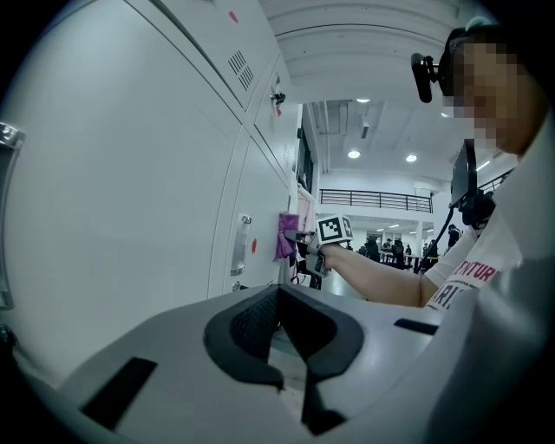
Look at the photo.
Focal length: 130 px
Query: How much more distant than the surface at 309,177 is the surface at 332,197? Use metres.
Result: 0.88 meters
Query: From the camera's viewpoint, is the surface at 185,288 closer in than the surface at 365,147? (yes/no)
Result: yes
Query: camera distance: the surface at 277,247 less than the surface at 342,176? (yes/no)
Result: yes
Query: Does the surface at 375,220 sit beyond the 10 meters mark from the camera? (yes/no)
Result: no
Query: Please determine how far apart the surface at 342,176 and the surface at 185,288 are. Use metres.
Result: 7.23 meters
